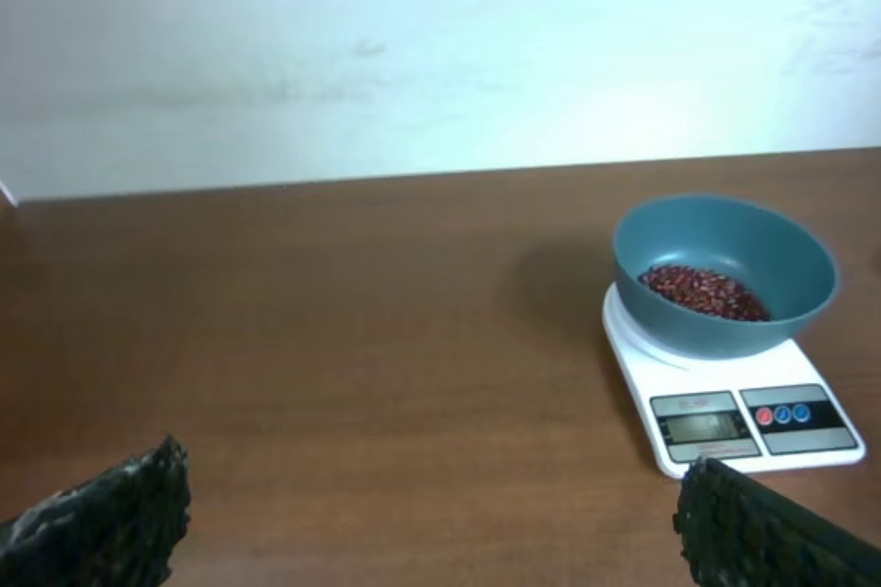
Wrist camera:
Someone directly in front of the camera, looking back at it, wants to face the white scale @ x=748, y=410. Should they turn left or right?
Left
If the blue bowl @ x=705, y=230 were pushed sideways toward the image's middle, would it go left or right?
Left
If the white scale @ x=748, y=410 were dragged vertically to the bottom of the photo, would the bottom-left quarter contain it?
No
